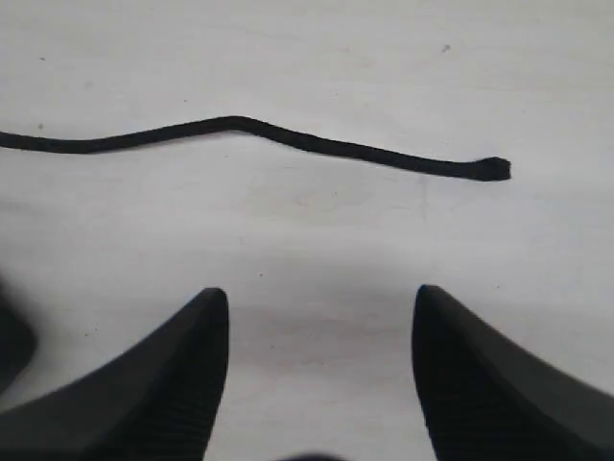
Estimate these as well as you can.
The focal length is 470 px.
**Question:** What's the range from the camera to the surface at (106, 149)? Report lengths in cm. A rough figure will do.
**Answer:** 22 centimetres

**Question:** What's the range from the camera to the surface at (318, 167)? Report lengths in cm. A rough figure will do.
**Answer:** 22 centimetres

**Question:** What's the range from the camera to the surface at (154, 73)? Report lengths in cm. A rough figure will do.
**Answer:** 22 centimetres

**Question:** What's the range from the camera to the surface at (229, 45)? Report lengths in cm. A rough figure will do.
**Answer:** 22 centimetres

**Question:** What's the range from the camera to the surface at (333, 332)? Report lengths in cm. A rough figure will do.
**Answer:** 22 centimetres

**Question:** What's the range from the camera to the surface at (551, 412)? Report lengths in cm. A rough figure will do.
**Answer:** 6 centimetres

